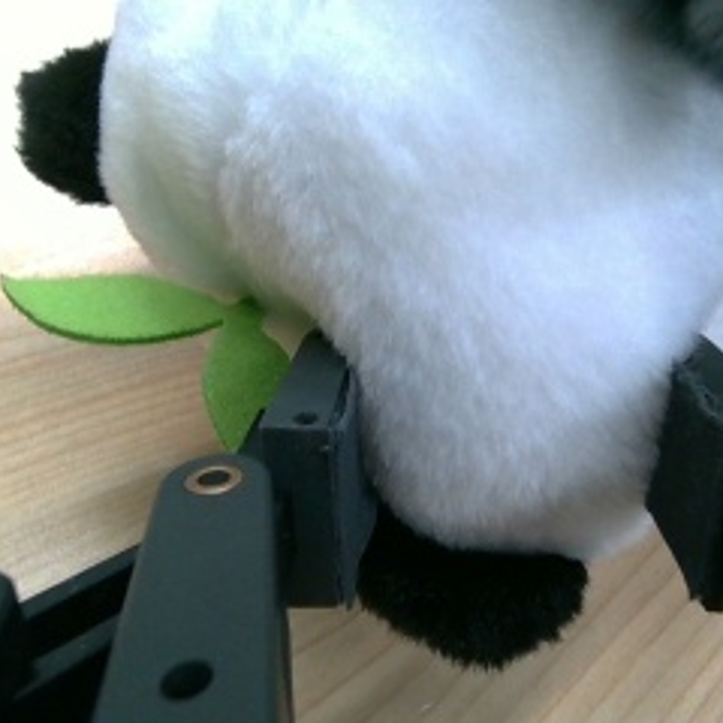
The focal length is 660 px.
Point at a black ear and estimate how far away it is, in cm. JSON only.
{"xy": [483, 607], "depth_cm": 9.8}
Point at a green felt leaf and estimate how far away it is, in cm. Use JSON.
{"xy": [140, 302], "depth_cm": 11.3}
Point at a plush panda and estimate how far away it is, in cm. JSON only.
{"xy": [483, 188], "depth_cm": 9.0}
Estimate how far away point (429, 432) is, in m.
0.094
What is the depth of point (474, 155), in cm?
8.9
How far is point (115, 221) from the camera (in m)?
0.174
